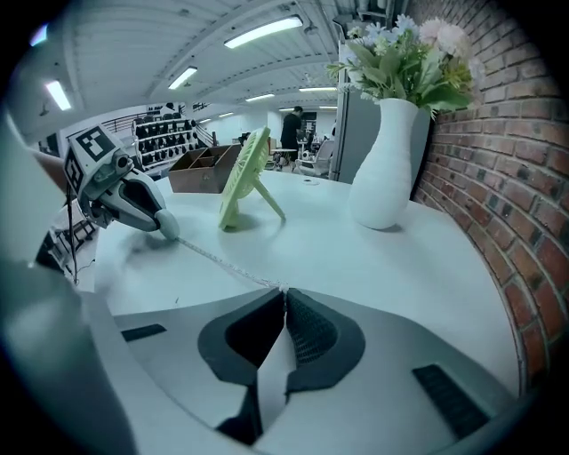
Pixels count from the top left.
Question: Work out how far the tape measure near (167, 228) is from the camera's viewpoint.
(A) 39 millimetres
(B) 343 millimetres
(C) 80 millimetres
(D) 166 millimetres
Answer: (D) 166 millimetres

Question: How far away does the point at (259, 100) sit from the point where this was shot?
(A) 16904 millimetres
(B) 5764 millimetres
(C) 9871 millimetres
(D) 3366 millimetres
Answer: (D) 3366 millimetres

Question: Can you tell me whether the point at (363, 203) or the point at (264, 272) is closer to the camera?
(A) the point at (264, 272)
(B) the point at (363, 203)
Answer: (A) the point at (264, 272)

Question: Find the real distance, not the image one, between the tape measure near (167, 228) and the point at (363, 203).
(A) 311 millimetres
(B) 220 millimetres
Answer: (A) 311 millimetres

